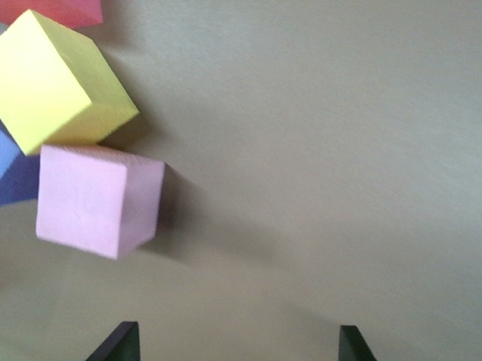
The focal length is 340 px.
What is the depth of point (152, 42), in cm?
25.0
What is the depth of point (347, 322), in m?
0.276
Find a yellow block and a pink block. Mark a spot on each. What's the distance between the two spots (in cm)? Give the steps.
Yellow block: pixel (46, 81), depth ≈ 20.5 cm
Pink block: pixel (99, 192), depth ≈ 21.6 cm
Offset in the image plane ≈ 7.3 cm
Depth offset = 21.6 - 20.5 = 1.1 cm
Distance = √(offset in the image plane² + depth offset²) = √(7.3² + 1.1²) = 7.4 cm
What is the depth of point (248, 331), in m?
0.289
